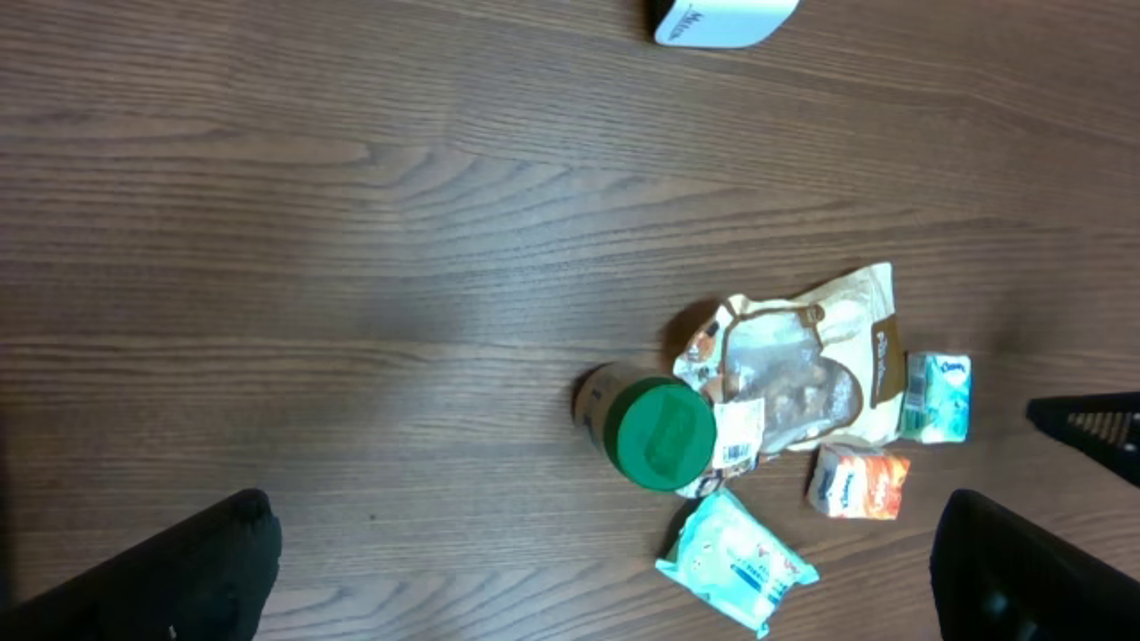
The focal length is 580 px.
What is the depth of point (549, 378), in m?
0.403
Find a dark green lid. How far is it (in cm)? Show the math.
Position in the image: (659, 419)
Edge pixels: (636, 483), (685, 386)
Span in the image = √((685 − 636)² + (483 − 386)²) = 109 px
Real span ≈ 6.3 cm
Distance from the camera = focal length × real span / span in the image = 580 × 6.3 / 109 = 33.5 cm
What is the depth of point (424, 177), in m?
0.368
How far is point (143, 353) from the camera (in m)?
0.330
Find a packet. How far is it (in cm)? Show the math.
Position in the image: (731, 561)
Edge pixels: (706, 600), (768, 531)
Span in the image = √((768 − 706)² + (600 − 531)²) = 93 px
Real span ≈ 7.0 cm
Distance from the camera = focal length × real span / span in the image = 580 × 7.0 / 93 = 43.7 cm
